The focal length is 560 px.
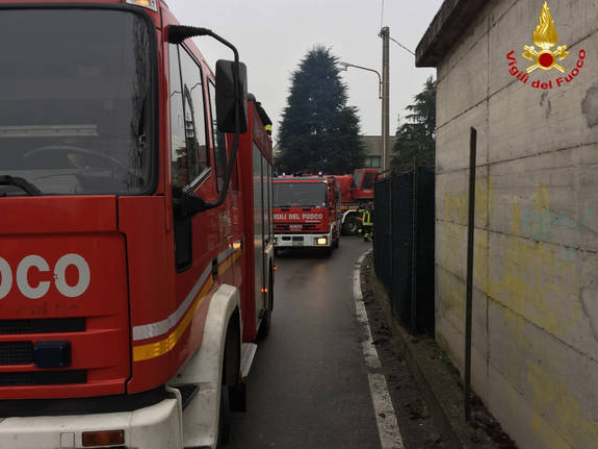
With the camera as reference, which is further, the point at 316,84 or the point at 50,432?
the point at 316,84

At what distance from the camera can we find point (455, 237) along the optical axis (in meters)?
5.39

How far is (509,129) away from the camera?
383 centimetres

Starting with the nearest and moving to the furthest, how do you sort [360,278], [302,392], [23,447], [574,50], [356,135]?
[23,447], [574,50], [302,392], [360,278], [356,135]

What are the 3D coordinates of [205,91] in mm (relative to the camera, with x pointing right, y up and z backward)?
(-661, 940, -3947)

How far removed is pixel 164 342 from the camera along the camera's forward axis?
2.57m

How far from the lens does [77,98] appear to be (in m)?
2.61

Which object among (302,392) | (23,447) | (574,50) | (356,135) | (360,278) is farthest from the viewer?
(356,135)

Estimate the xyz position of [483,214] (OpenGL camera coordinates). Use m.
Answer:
(1.46, 0.08, -4.45)

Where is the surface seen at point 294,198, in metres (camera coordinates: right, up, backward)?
(-0.13, 0.81, -17.36)

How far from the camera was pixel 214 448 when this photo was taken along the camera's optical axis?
9.56 feet

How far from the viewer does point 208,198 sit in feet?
11.7

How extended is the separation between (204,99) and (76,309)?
1.92m

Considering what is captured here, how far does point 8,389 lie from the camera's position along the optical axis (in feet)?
7.99

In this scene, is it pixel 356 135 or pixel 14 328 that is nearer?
pixel 14 328

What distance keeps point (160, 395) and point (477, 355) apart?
113 inches

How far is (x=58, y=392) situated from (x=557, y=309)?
8.34ft

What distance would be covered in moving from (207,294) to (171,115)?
45.9 inches

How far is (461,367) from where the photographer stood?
5.06 m

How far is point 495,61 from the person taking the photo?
13.6ft

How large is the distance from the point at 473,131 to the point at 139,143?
2.10m

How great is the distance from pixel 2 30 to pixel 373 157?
6378cm

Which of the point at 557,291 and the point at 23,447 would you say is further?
the point at 557,291
